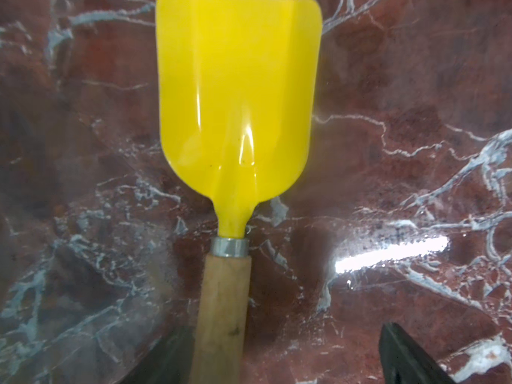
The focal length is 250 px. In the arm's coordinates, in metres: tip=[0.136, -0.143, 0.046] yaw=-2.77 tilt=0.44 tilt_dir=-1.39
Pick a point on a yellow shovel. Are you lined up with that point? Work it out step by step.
Yellow shovel: pixel (236, 95)
Where the gripper would land: (278, 288)
Offset right in the picture ≈ -0.020 m
Offset up in the picture ≈ 0.090 m
Picture right, in the arm's axes = (cos(yaw), sin(yaw)) = (cos(-2.77), sin(-2.77)) = (-0.932, -0.363)
Picture up, in the arm's axes = (-sin(yaw), cos(yaw)) = (0.363, -0.932)
Move = offset right * picture right + offset up * picture up = -0.020 * (-0.932, -0.363) + 0.090 * (0.363, -0.932) = (0.051, -0.077) m
Target = tip + move = (0.136, -0.143) + (0.051, -0.077) = (0.187, -0.220) m
Length of the move = sqrt(0.051^2 + (-0.077)^2) = 0.092 m
Lined up (within 0.02 m)? 0.092 >= 0.02, so no
